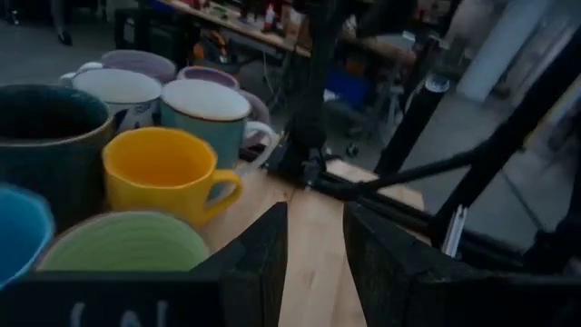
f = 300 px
* **the white handle at (x=255, y=126) depth estimate:** 336 millimetres.
* **left/right shift for the white handle at (x=255, y=126):** Left by 53 millimetres.
* **remaining fingertip advance to the blue ceramic mug at (x=206, y=109):** 205 millimetres.
* **planar TCP move to the blue ceramic mug at (x=206, y=109):** Left by 99 millimetres; up by 7 millimetres.
